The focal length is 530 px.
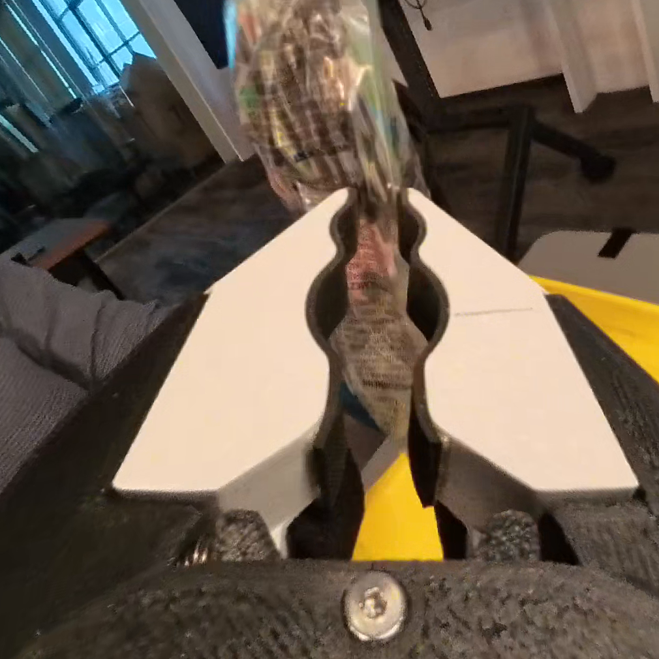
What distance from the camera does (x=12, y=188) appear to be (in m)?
4.659

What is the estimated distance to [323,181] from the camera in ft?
0.501

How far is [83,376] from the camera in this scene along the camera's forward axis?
1.427ft

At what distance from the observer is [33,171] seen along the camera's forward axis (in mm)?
4569

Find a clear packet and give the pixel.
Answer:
[316,62]

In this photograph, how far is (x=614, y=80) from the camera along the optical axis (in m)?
2.179

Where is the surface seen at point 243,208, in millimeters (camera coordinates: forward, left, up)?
(3687, 586, 914)

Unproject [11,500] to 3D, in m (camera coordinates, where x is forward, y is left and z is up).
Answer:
(0.072, 0.037, -0.019)

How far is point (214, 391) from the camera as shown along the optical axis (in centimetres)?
8.2

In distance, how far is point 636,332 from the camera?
30.8cm

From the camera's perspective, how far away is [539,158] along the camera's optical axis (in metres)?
2.081
